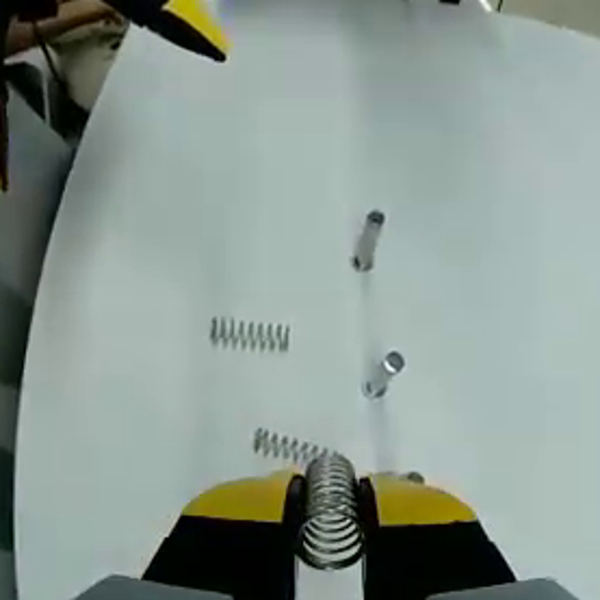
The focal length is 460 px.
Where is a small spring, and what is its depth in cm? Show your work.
Position in the image: (248, 334)
Endpoints: (210, 330), (289, 339)
Span in the image = sqrt((289 - 210)^2 + (339 - 330)^2) = 80 px
Real span: about 5.4 cm
Distance from the camera = focal length * real span / span in the image = 460 * 5.4 / 80 = 31.1 cm
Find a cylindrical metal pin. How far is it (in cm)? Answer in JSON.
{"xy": [362, 258], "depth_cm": 32.2}
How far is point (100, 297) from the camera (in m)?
0.30
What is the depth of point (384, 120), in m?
0.41
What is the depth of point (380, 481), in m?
0.11
